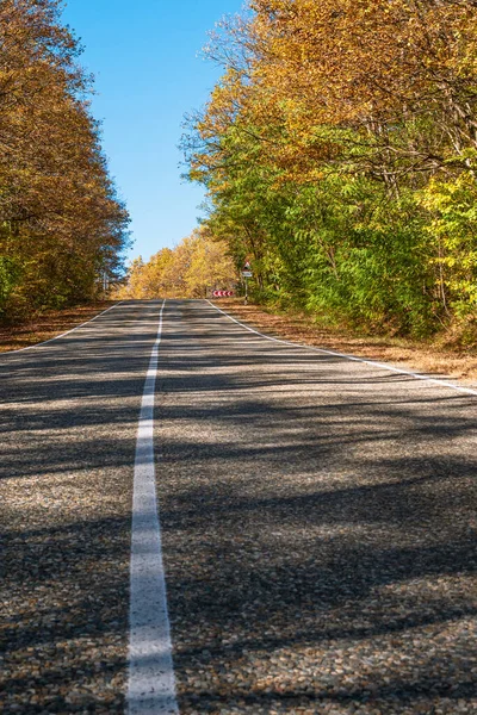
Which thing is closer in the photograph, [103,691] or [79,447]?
[103,691]

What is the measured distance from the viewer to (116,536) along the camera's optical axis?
3797 millimetres

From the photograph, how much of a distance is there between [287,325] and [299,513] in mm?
24174

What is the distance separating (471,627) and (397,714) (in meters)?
0.70

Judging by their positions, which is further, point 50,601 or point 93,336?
point 93,336

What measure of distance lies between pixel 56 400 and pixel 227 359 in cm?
589

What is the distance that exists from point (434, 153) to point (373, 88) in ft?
16.0

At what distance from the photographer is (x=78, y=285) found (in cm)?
5100

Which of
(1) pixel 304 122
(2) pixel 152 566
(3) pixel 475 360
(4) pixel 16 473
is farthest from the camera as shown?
(1) pixel 304 122

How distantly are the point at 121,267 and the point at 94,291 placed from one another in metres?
7.09

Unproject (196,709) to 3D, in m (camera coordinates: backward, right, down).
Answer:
(-2.14, -0.12, 0.99)

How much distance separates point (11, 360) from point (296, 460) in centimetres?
1130

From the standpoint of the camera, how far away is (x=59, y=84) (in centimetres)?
2506

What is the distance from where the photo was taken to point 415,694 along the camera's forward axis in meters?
2.22

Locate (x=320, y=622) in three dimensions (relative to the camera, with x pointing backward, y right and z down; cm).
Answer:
(-274, 29, 95)

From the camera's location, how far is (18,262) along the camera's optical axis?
91.5 feet

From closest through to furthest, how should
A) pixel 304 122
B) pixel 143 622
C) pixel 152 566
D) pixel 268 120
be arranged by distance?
1. pixel 143 622
2. pixel 152 566
3. pixel 304 122
4. pixel 268 120

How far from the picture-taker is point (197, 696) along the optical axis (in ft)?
7.26

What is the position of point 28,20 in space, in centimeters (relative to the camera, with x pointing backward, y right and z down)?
(-2206, -607, -972)

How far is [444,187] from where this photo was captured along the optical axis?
535 inches

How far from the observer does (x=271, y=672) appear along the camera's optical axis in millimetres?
2352

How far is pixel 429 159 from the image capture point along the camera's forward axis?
1606cm
